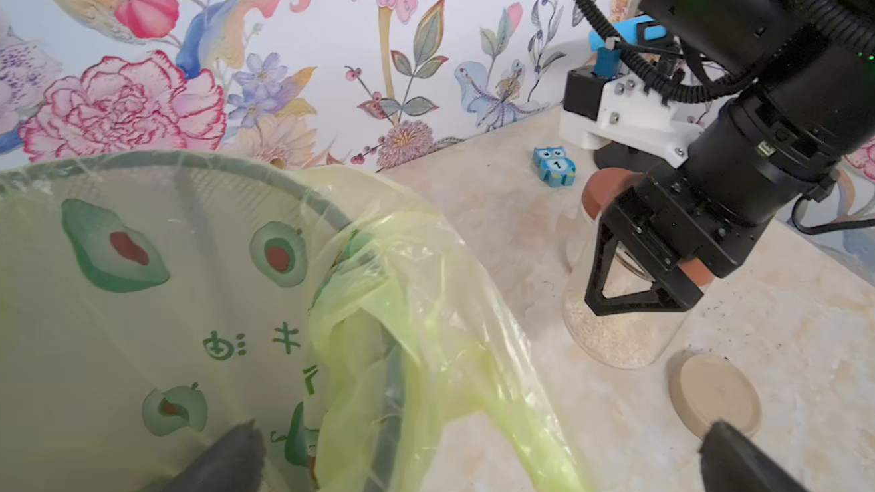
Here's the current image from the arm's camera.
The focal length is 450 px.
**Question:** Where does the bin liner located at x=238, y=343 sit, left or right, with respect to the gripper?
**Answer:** Left for the bin liner located at x=238, y=343.

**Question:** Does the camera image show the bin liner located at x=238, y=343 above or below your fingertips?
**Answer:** The bin liner located at x=238, y=343 appears above the fingertips in the camera image.

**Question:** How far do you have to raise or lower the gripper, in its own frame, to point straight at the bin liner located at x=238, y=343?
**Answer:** It's 102 millimeters down in the gripper's frame.

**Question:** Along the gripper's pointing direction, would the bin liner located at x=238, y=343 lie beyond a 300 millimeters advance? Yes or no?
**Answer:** No.

